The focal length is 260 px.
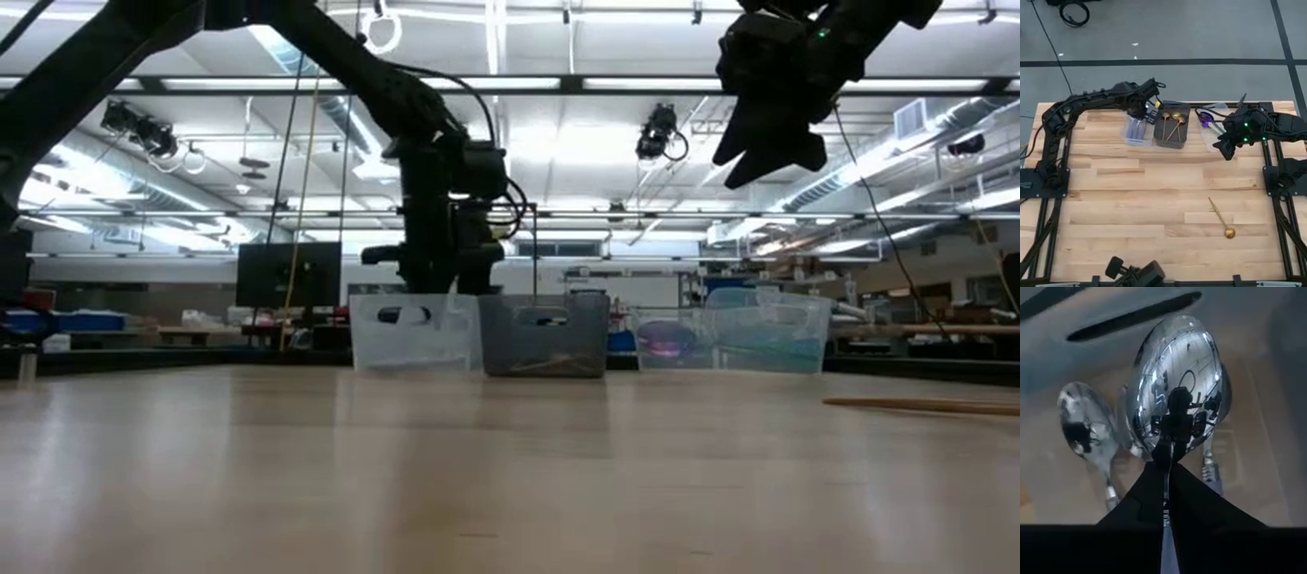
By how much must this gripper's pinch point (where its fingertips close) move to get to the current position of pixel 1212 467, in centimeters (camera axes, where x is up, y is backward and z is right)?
(-0.3, -5.4, 2.8)

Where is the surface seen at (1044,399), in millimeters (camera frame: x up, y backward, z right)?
(20, -161, -77)

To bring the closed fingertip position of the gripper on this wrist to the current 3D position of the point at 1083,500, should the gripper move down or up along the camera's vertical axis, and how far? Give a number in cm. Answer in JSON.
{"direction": "down", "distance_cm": 2.7}

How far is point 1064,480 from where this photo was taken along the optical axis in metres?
0.168

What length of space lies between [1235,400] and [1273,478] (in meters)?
0.055

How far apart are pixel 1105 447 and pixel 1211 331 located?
95 millimetres

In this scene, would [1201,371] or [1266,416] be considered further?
[1266,416]

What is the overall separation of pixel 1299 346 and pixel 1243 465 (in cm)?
7.9

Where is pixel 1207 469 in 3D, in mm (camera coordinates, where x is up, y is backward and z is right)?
(-25, -163, 27)

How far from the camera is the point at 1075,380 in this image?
0.160 meters

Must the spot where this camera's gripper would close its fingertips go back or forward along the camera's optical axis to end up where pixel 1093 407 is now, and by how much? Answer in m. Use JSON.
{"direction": "forward", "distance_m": 0.036}

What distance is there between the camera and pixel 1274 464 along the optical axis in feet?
0.552

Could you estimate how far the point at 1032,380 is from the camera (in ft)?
0.516

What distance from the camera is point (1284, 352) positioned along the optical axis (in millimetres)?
161

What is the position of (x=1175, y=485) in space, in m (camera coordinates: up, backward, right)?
(-0.018, -0.086, 0.004)

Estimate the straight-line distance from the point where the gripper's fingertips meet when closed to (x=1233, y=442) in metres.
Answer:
0.072

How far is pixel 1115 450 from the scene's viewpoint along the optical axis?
0.156 m

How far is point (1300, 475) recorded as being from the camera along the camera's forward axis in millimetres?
168

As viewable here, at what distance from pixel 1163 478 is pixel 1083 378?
0.101 meters

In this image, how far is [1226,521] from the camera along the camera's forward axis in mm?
61

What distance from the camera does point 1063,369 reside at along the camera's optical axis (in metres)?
0.157

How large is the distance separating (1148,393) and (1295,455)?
4.64 inches

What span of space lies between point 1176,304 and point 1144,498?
0.414 feet

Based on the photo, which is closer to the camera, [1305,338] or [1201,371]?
[1201,371]
